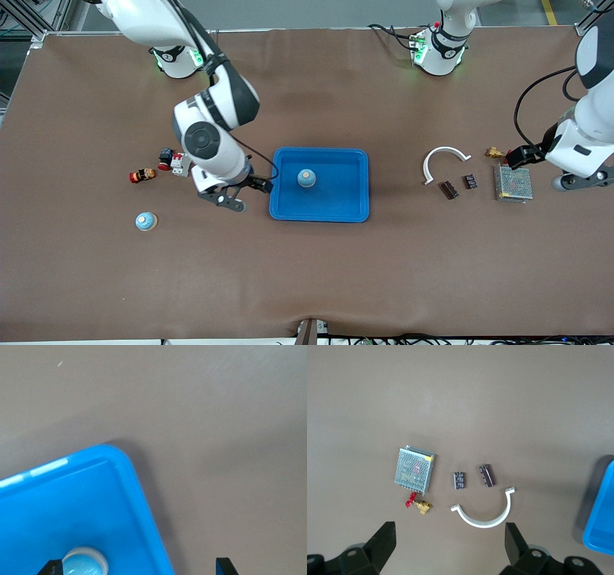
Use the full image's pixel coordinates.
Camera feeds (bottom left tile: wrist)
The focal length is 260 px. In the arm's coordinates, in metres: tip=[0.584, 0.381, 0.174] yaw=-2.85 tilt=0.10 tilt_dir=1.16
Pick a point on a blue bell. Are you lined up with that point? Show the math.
Blue bell: pixel (83, 573)
Where the gripper would land: (155, 489)
Error right in the image ≈ -0.090 m
Error up in the image ≈ -0.101 m
Image right, in the arm's axes = (cos(yaw), sin(yaw)) = (cos(-2.85), sin(-2.85)) = (-0.958, -0.287)
Image up, in the arm's axes = (-sin(yaw), cos(yaw)) = (0.287, -0.958)
Move = error right × image right + error up × image up = -0.090 × (-0.958, -0.287) + (-0.101) × (0.287, -0.958) = (0.057, 0.123) m
Goal = tip + move = (0.584, 0.381) + (0.057, 0.123) = (0.641, 0.504) m
Distance to move = √(0.057² + 0.123²) = 0.136 m
Lined up (within 0.02 m)? 0.136 ≥ 0.02, so no
